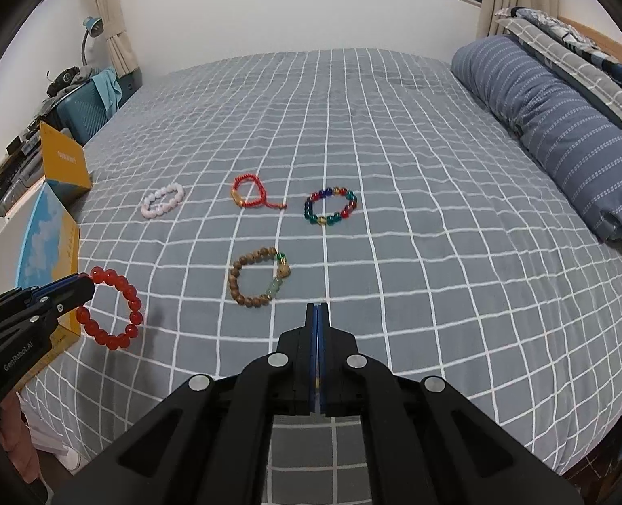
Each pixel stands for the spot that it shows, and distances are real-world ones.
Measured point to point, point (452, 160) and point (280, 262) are 35.0 cm apart.
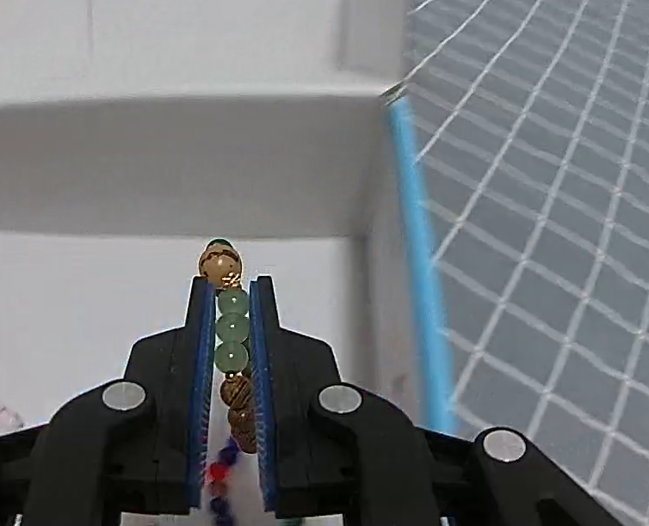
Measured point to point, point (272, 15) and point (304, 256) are 22.0 cm apart.
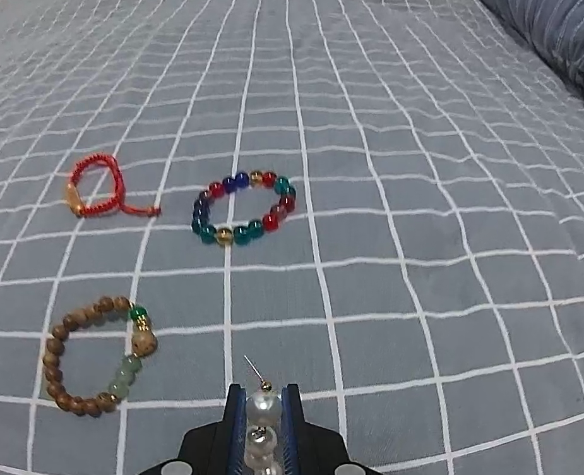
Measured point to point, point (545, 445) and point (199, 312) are 18.9 cm apart.
